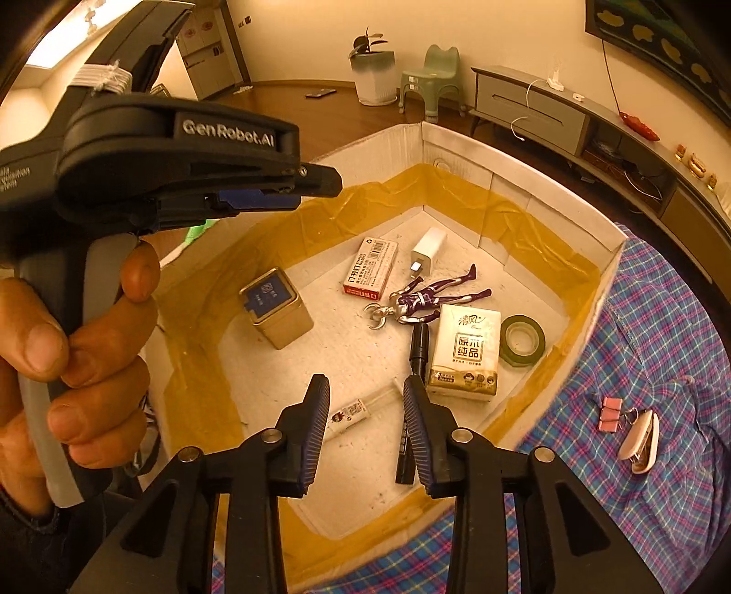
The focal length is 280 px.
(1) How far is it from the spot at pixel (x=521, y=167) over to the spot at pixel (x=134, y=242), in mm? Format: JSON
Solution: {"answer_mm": 253}
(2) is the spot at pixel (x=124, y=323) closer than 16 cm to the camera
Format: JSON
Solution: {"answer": true}
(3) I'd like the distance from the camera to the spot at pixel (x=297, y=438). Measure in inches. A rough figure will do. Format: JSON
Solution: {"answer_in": 3}
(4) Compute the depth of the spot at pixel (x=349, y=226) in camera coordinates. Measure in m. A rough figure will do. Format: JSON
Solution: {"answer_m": 0.28}
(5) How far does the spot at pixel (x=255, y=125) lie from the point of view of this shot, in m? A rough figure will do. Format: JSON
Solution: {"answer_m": 0.07}
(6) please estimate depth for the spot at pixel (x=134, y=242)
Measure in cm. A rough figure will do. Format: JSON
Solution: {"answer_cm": 8}
